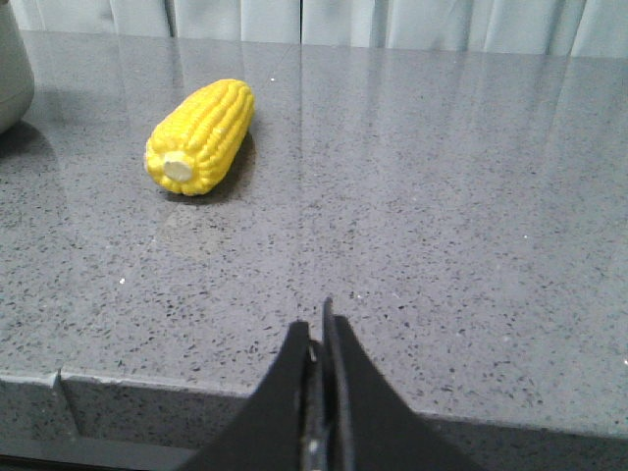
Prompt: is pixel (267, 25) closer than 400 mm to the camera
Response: no

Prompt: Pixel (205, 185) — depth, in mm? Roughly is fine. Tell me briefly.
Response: The camera sees pixel (205, 185) at a depth of 296 mm.

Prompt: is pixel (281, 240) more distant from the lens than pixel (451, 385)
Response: yes

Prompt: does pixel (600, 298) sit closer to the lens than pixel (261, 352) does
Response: no

